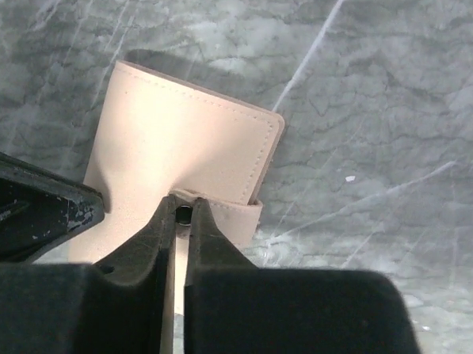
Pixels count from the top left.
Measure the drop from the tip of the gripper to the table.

2.1 centimetres

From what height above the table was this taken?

15.9 centimetres

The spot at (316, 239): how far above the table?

0.0 centimetres

